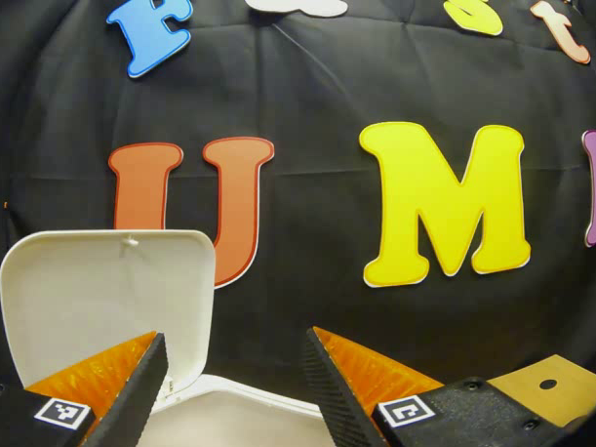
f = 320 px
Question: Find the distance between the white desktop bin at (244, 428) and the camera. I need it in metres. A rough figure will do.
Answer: 0.26

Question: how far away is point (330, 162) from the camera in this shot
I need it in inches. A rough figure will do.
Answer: 20

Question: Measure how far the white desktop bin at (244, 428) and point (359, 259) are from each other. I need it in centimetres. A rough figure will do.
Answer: 33

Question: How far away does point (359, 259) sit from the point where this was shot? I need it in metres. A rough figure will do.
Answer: 0.49

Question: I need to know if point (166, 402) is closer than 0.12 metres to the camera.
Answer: No

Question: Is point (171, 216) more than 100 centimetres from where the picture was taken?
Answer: No

